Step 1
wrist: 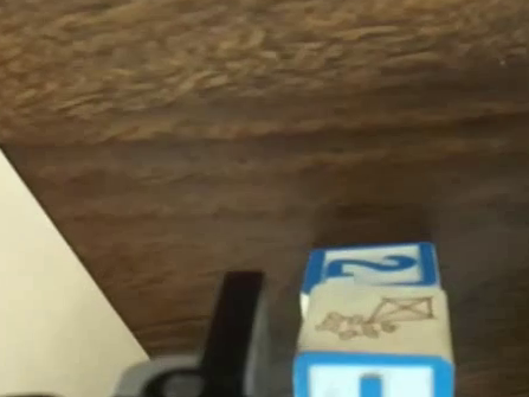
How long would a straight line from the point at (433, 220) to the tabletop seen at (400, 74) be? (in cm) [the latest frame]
4 cm
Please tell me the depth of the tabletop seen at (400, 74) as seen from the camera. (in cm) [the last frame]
20 cm
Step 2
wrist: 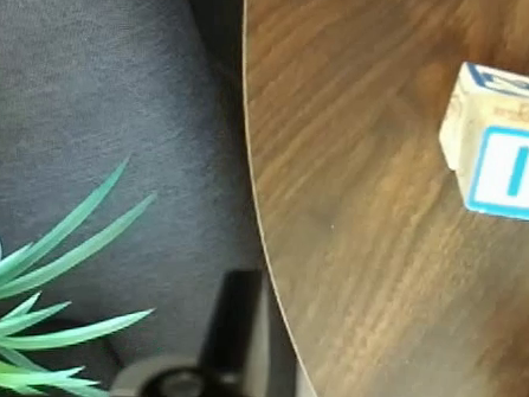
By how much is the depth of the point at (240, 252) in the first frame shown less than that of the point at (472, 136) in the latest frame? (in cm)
6 cm
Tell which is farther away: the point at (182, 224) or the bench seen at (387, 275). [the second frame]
The point at (182, 224)
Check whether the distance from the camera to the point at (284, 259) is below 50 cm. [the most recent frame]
Yes
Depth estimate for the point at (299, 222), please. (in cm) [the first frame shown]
21 cm
